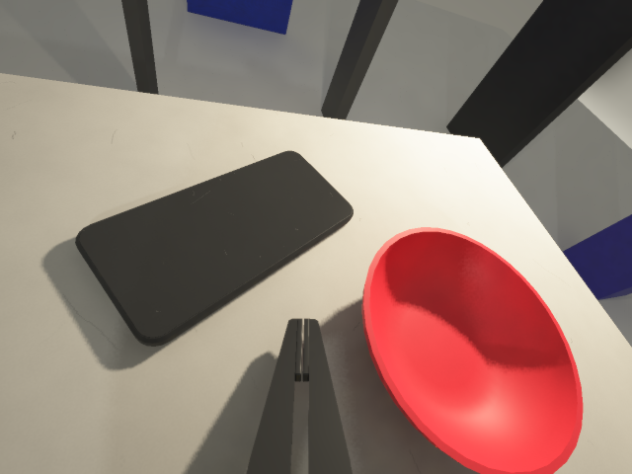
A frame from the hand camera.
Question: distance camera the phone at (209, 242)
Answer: Approx. 15.5 cm.

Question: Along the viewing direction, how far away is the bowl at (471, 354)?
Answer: Approx. 17.0 cm.

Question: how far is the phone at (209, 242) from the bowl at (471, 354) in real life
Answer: Approx. 15.7 cm.

